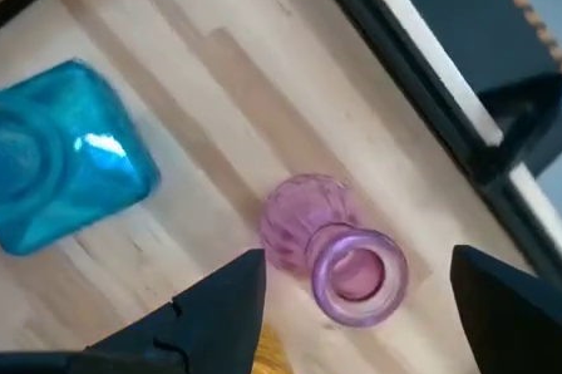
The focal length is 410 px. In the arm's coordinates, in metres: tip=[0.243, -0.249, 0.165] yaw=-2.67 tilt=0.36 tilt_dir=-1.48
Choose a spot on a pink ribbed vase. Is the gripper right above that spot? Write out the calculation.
Pink ribbed vase: at (323, 256)
Where the gripper would land: (338, 243)
Gap right in the picture ≈ -0.006 m
Gap up in the picture ≈ -0.005 m
Picture right, in the arm's axes = (cos(yaw), sin(yaw)) = (cos(-2.67), sin(-2.67)) = (-0.891, -0.454)
Picture up, in the arm's axes = (-sin(yaw), cos(yaw)) = (0.454, -0.891)
Move = gap right × picture right + gap up × picture up = -0.006 × (-0.891, -0.454) + (-0.005) × (0.454, -0.891) = (0.003, 0.007) m
Target = tip + move = (0.243, -0.249) + (0.003, 0.007) = (0.246, -0.242) m
Distance to move = √(0.003² + 0.007²) = 0.008 m
Lined up (within 0.02 m)? 0.008 < 0.02, so yes
